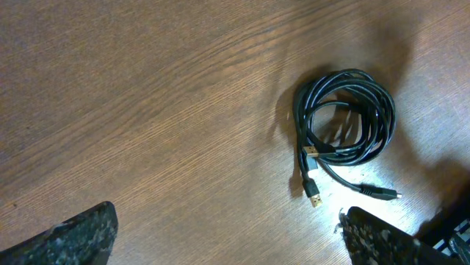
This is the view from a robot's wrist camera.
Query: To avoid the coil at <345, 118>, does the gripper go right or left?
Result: Left
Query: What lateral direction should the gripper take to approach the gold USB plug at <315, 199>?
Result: Right
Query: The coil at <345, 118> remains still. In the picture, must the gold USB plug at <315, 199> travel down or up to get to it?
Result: Up
